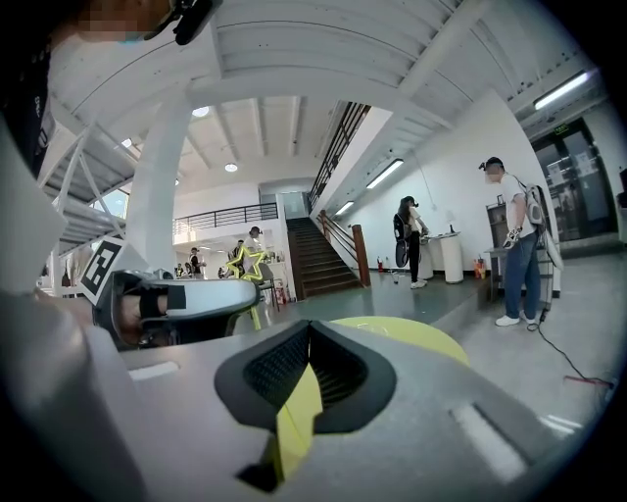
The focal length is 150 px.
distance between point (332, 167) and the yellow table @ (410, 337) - 4.18 meters
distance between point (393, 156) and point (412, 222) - 1.49 meters
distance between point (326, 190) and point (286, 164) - 4.13 meters
